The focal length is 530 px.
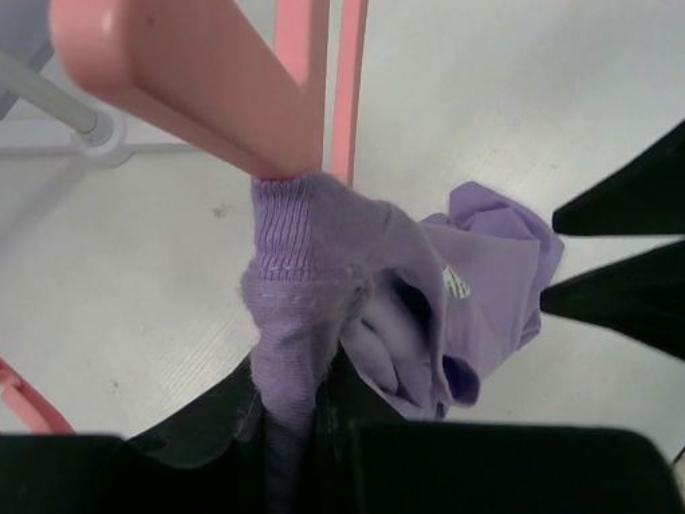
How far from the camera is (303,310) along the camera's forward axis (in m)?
0.090

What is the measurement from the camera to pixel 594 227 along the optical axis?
0.801 feet

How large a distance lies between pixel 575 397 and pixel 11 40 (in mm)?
646

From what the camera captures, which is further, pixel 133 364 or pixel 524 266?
pixel 133 364

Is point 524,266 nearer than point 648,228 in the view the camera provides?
No

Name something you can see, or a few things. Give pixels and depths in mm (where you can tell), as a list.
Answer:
- purple fabric t-shirt (484, 277): 388 mm
- thick salmon-pink plastic hanger (184, 48)

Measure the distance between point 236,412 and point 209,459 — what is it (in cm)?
2.8

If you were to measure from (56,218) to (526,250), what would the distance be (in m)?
0.443

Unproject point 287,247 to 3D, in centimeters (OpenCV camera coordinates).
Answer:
(-1.0, -0.2, 9.0)

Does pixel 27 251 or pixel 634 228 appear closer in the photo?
pixel 634 228

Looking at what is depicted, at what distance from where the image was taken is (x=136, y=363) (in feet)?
1.587

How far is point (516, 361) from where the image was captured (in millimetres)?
450

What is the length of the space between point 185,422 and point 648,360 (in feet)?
1.502

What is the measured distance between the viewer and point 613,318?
21.1cm

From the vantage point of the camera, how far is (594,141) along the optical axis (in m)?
0.474

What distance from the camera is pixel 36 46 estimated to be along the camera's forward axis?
557mm

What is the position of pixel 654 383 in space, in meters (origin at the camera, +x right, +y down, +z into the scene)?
(0.258, 0.104, 0.436)

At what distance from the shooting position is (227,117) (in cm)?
6.7
